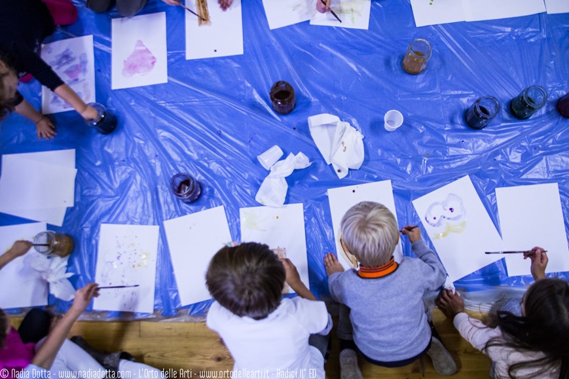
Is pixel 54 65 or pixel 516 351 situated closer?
pixel 516 351

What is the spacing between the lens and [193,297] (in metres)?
1.17

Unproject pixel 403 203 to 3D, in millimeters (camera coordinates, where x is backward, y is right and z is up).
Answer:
(-1159, 416, -50)

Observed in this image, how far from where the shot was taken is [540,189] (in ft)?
3.76

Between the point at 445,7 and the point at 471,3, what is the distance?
0.32ft

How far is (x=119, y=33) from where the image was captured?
1.35 meters

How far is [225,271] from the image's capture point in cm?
75

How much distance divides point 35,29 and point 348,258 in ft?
4.63

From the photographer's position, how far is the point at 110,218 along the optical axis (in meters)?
1.24

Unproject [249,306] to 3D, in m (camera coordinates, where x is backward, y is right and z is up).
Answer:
(-0.75, -0.08, -0.26)

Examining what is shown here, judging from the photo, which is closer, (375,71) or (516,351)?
(516,351)

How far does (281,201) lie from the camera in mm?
1169

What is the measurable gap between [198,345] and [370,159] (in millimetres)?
903

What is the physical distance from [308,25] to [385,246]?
93 centimetres

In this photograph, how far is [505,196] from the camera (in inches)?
45.2

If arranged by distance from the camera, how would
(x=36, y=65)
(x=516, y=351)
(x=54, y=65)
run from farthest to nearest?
(x=54, y=65) > (x=36, y=65) > (x=516, y=351)

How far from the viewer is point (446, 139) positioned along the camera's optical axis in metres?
1.20

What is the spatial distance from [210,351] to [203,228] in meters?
0.44

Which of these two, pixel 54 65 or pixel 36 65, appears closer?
pixel 36 65

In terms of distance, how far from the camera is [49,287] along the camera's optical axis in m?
1.21

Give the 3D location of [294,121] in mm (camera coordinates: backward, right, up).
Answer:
(-1239, 39, 254)

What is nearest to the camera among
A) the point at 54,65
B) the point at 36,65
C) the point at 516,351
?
the point at 516,351

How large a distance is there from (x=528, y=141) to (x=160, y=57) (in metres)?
1.41
